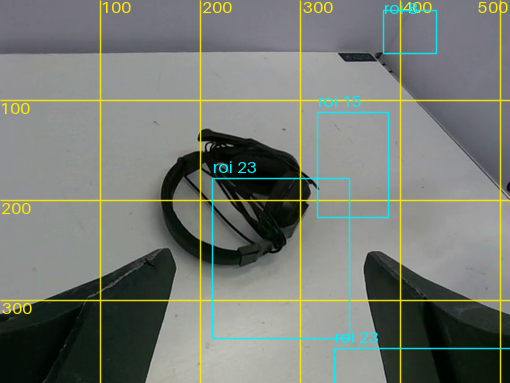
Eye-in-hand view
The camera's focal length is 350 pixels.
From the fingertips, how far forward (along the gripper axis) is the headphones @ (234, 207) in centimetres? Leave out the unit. 22.8
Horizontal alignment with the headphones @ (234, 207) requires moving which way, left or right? left
